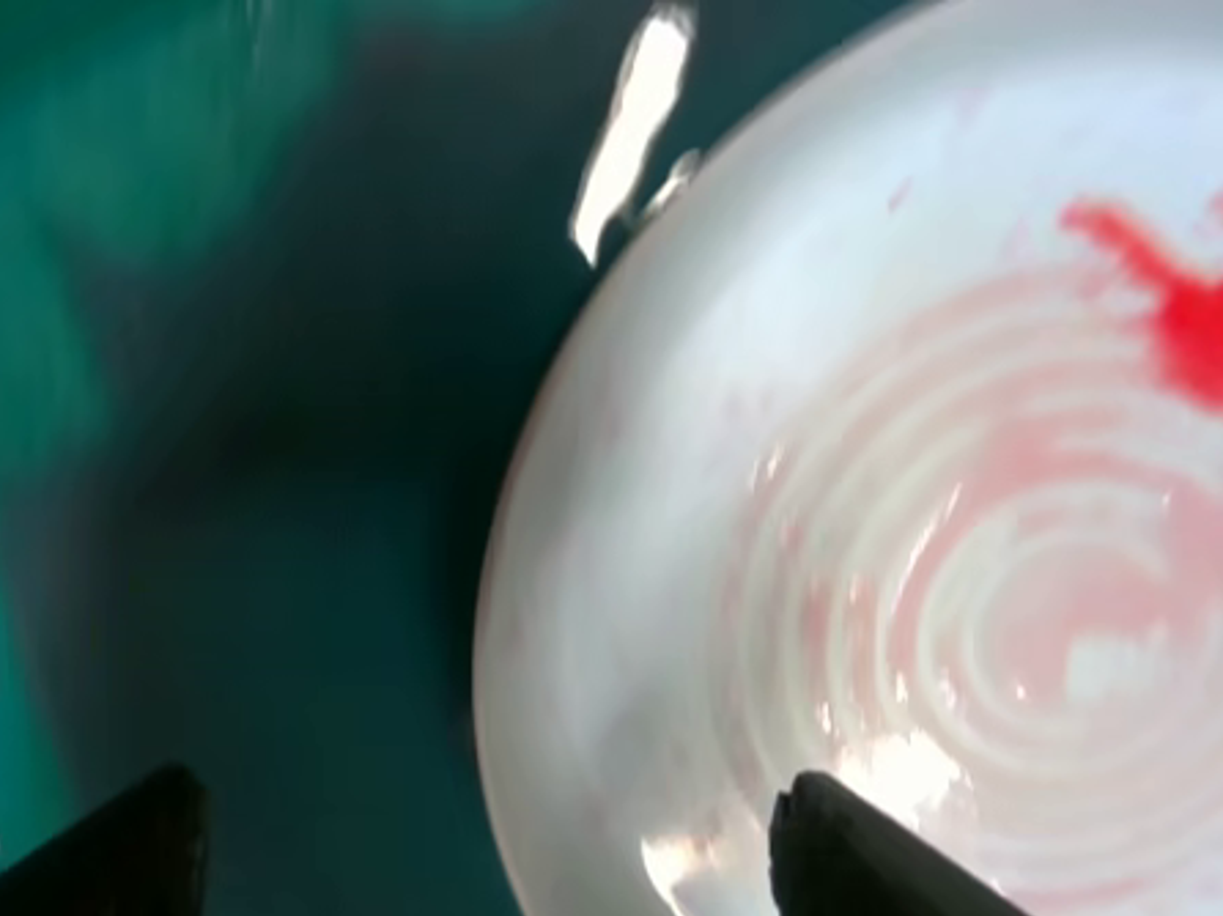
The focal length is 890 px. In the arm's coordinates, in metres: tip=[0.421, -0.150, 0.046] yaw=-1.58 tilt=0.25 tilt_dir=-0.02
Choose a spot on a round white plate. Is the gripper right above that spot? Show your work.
Round white plate: at (933, 525)
Spot straight below the gripper: (488, 654)
Error right in the picture ≈ 0.068 m
Error up in the picture ≈ 0.022 m
Picture right, in the arm's axes = (cos(yaw), sin(yaw)) = (cos(-1.58), sin(-1.58)) = (-0.009, -1.000)
Picture up, in the arm's axes = (-sin(yaw), cos(yaw)) = (1.000, -0.009)
Move = error right · picture right + error up · picture up = 0.068 · (-0.009, -1.000) + 0.022 · (1.000, -0.009) = (0.021, -0.068) m
New position = tip + move = (0.421, -0.150) + (0.021, -0.068) = (0.442, -0.218) m
Distance to move = √(0.021² + (-0.068)²) = 0.071 m
Lined up (within 0.02 m)? 0.071 ≥ 0.02, so no
